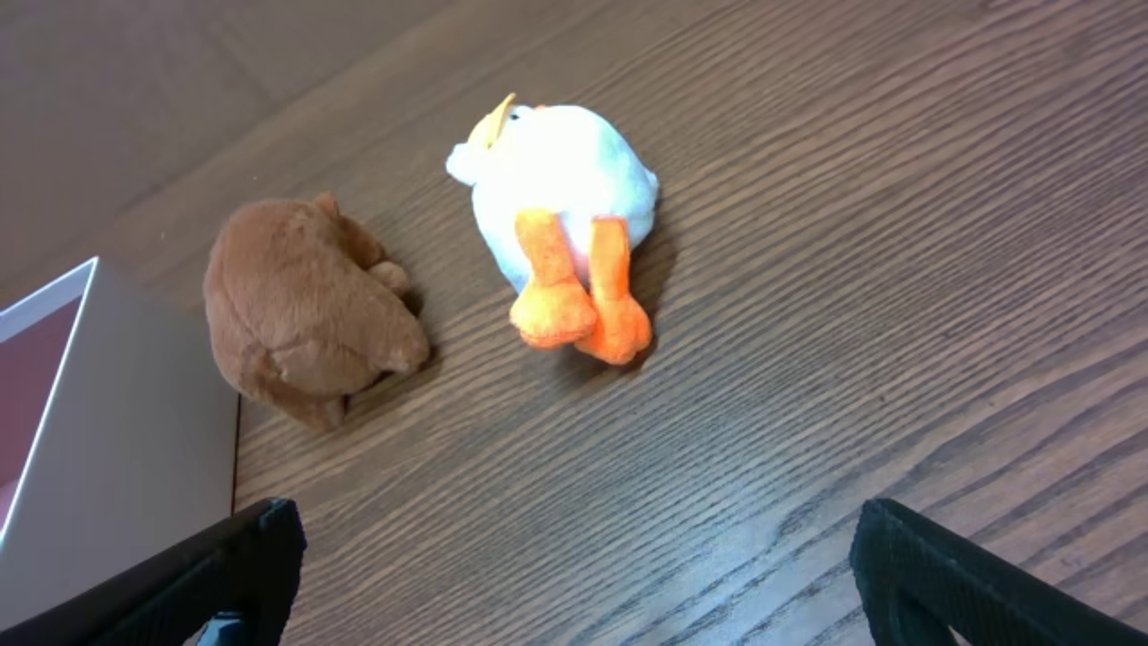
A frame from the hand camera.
What's the minimum gripper opening that fits around the brown plush?
[a] 0.20 m
[b] 0.10 m

b

So how far away from us is the duck in this picture?
[a] 0.52 m
[b] 0.23 m
[c] 0.34 m

b

Depth of the brown plush from the viewer?
[a] 0.24 m
[b] 0.15 m
[c] 0.63 m
[d] 0.39 m

a

I want to know how far the duck @ x=555, y=183 is from the brown plush @ x=309, y=307.
[a] 0.11 m
[b] 0.04 m
[c] 0.07 m
[d] 0.19 m

a

